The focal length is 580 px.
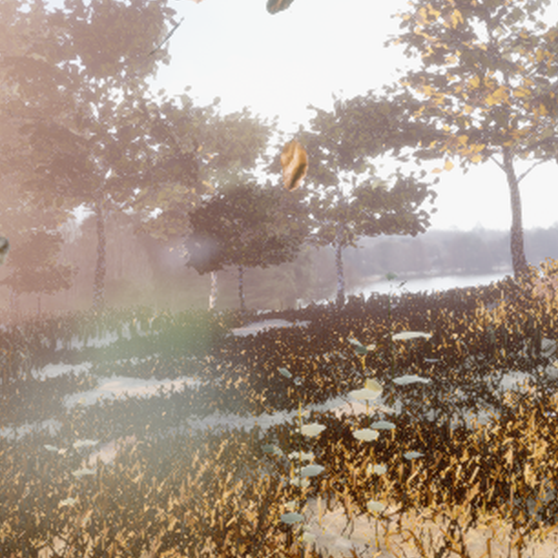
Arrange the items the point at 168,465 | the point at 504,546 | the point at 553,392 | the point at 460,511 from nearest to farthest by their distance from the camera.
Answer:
1. the point at 504,546
2. the point at 460,511
3. the point at 168,465
4. the point at 553,392

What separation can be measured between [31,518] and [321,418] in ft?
19.6

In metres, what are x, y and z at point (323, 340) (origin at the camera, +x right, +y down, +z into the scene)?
(1.61, 2.27, 23.89)

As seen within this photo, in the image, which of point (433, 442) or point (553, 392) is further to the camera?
point (553, 392)

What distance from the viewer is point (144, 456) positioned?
10261 millimetres

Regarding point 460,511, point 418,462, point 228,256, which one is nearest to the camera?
point 460,511

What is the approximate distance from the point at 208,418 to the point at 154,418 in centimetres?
132

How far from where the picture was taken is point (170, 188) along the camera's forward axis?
51901mm

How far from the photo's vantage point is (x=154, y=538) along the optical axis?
6.87m

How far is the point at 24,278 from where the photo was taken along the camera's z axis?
47.0 meters

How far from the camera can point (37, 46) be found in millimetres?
42166

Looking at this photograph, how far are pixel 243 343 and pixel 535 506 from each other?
1650cm

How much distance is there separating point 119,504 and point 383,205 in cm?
4449

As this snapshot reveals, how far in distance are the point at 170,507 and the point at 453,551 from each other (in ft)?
10.7

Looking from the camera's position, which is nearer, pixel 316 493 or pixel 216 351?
pixel 316 493

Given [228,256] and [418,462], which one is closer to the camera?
[418,462]

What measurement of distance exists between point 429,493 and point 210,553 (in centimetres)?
267

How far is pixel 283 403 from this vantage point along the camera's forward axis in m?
14.1

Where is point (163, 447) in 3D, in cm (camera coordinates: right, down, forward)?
(-207, 287, 1036)

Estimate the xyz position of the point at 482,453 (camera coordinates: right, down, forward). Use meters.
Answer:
(2.89, 2.47, 9.34)

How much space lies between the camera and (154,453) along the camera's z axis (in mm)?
10377

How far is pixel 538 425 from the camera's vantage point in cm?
1081

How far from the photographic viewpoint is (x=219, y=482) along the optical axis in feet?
27.2
